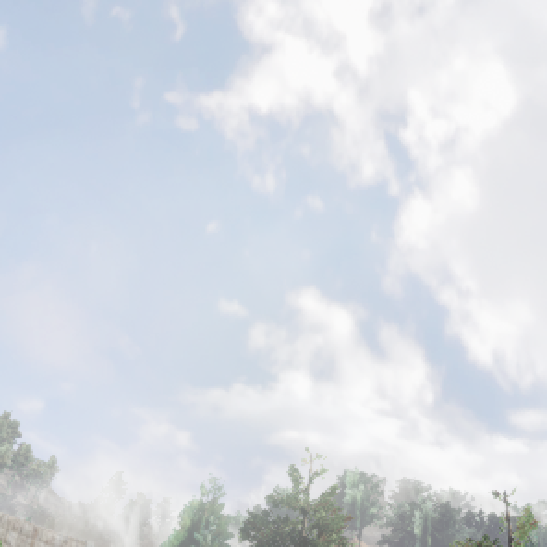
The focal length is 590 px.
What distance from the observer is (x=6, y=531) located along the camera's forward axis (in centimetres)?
2379

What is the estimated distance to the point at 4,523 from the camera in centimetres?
2374

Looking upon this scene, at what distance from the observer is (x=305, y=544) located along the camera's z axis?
851 inches

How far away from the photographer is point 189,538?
3937cm
